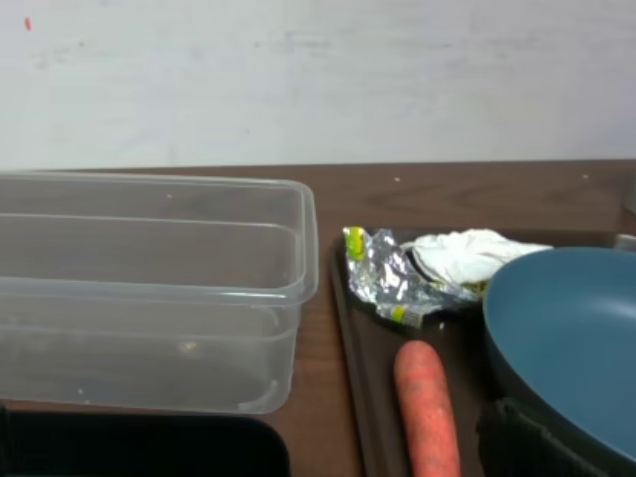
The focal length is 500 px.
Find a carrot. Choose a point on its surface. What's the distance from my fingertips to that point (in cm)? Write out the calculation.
Where the fingertips would meet: at (244, 427), depth ≈ 9.5 cm
Carrot: at (420, 378), depth ≈ 28.5 cm
Ahead = object depth - fingertip depth = 28.5 - 9.5 = 19.0 cm
Right of the fingertips ≈ 9.9 cm
Down from the fingertips ≈ 3.9 cm
Total distance = √(ahead² + right² + down²) = √(19.0² + 9.9² + 3.9²) = 21.8 cm
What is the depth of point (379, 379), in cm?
32.0
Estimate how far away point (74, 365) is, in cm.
28.4
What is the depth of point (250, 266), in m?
0.38
